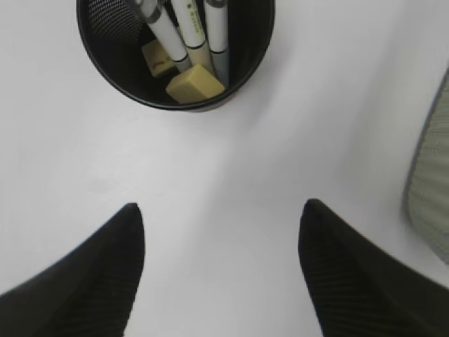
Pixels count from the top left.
planar end effector move to the yellow eraser at <159, 63> (m; use signs: + is left and up): [+0.039, +0.034]
the pen holder at <114, 35> offset from gripper (L/R) (m; positive means left): +0.056
the pen holder at <114, 35> forward distance from tips along the approach axis (m): 0.098
